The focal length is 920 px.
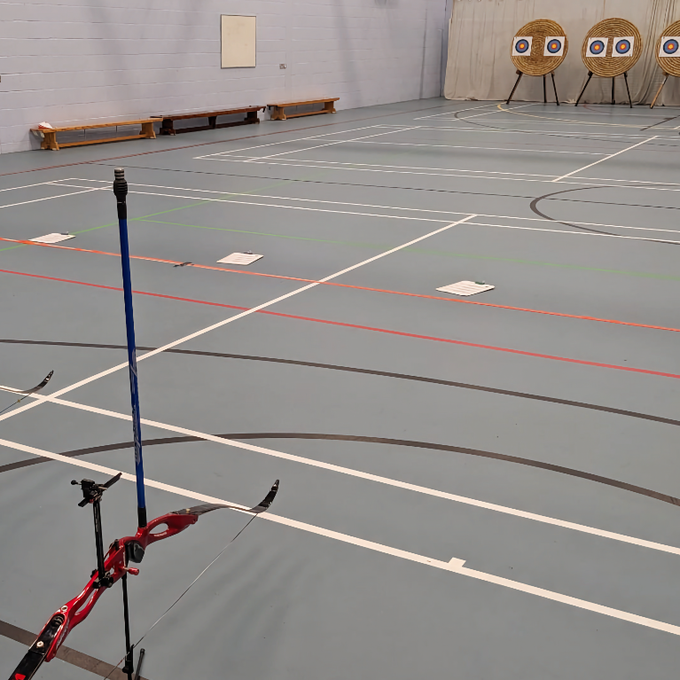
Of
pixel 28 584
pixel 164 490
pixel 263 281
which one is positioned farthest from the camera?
pixel 263 281

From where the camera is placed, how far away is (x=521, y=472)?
324cm

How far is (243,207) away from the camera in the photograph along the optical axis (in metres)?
8.16

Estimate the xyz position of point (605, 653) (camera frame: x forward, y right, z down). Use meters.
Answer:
(2.26, 0.66, 0.78)

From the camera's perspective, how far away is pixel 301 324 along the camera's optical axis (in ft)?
16.2

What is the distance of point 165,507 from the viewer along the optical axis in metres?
2.98

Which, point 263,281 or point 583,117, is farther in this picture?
point 583,117

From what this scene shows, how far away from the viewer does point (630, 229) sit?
737 centimetres

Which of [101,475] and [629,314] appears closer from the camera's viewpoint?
[101,475]

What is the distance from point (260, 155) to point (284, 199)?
315cm

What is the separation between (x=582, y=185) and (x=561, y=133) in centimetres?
506

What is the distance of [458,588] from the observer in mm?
2548

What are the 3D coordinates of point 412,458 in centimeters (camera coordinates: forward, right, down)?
(335, 27, 43)

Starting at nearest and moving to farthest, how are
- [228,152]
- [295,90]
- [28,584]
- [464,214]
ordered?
[28,584] < [464,214] < [228,152] < [295,90]

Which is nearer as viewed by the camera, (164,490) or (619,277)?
(164,490)

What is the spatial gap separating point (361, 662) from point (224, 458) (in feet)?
4.13

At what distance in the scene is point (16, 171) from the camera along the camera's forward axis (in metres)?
10.2

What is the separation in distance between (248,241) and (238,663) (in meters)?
4.90

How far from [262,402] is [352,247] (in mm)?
3009

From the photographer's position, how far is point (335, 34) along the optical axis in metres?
17.1

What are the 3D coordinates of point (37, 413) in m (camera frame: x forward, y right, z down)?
(3.77, -1.21, 0.30)

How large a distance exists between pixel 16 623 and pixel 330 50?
52.1ft

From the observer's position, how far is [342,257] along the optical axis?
6427 millimetres
